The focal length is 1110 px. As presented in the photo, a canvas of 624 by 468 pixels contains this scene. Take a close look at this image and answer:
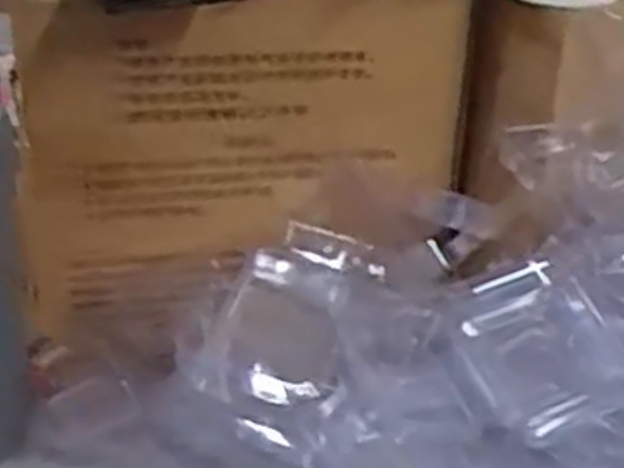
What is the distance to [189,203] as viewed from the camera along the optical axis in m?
0.727

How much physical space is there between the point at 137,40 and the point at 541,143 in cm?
25.2

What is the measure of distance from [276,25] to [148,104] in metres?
0.094

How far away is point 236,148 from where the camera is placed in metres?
0.716

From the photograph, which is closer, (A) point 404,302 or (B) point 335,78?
(A) point 404,302

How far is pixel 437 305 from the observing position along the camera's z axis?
25.22 inches

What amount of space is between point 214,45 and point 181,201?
10.7 cm

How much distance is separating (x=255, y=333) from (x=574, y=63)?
25.7 cm

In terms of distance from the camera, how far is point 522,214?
687 mm

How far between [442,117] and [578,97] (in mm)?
87

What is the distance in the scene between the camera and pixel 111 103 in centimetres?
68.9

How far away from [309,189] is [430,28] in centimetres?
13.6

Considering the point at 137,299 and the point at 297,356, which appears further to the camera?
the point at 137,299

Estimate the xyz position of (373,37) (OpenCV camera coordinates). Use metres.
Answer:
(0.039, -0.125, 0.705)

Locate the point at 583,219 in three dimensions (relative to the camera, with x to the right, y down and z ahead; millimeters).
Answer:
(157, -9, 648)

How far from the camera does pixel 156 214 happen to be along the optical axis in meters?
0.725

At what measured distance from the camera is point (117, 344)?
69.0cm

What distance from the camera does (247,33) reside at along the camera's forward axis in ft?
2.245

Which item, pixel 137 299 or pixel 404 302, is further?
pixel 137 299

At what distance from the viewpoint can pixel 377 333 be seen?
652 millimetres

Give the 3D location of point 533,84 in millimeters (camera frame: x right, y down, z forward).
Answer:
(139, -94, 700)
